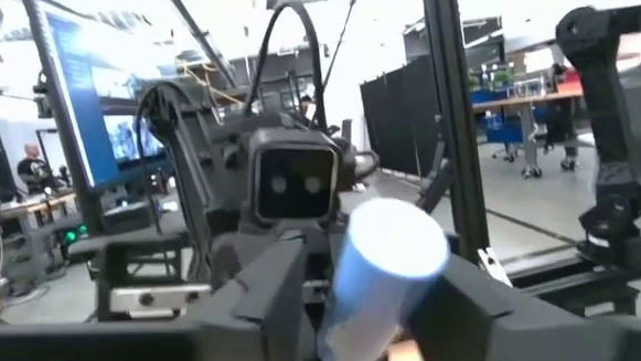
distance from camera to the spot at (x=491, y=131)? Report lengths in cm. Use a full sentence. Looking through the camera, the spot at (x=491, y=131) is about 494.4 centimeters away.
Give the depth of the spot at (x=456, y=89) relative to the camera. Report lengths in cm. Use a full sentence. The camera sees the spot at (x=456, y=89) at a depth of 46.9 centimeters.
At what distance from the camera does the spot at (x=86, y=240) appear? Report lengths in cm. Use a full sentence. The image puts the spot at (x=86, y=240) at a depth of 84.3 centimeters.
